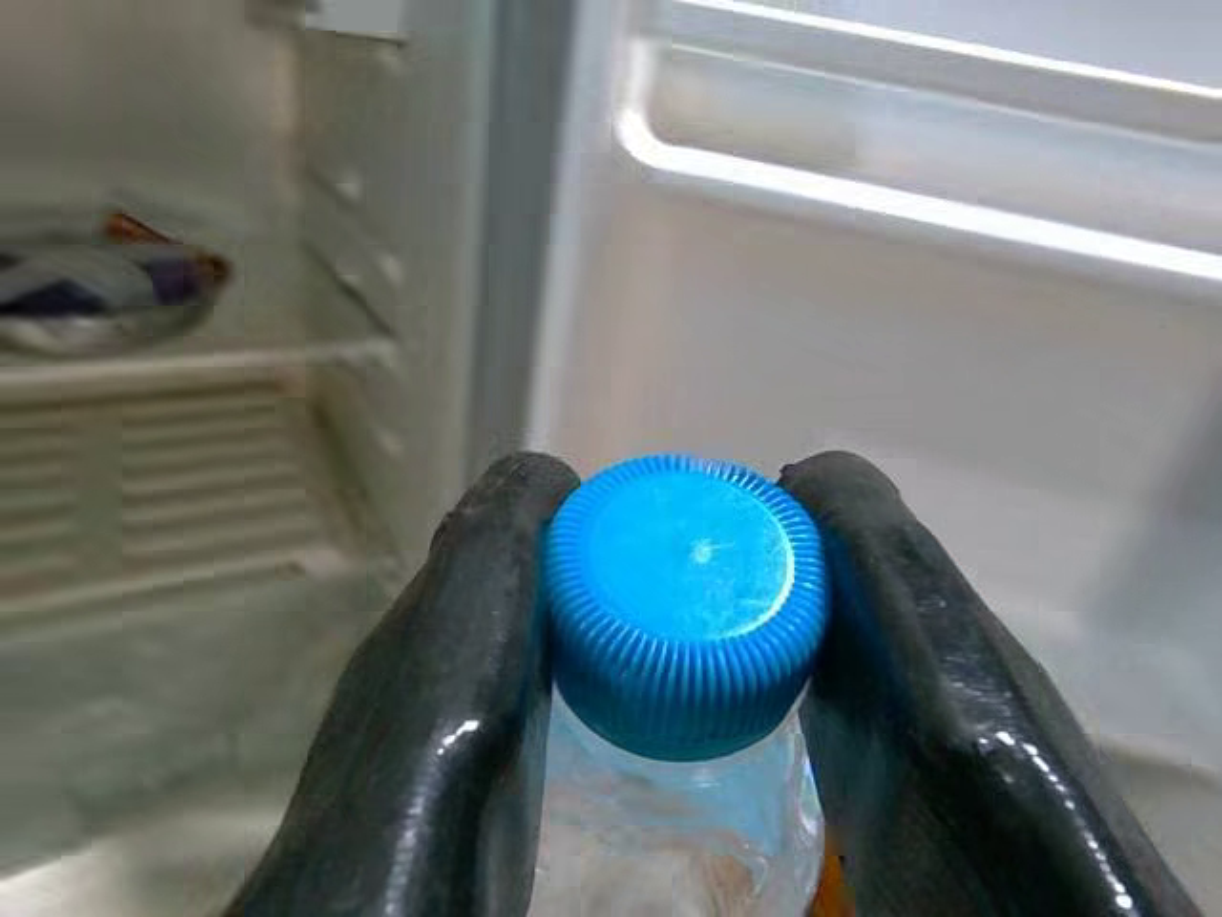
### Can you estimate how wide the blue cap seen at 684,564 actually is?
1.1 inches

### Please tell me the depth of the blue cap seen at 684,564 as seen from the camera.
3.0 inches

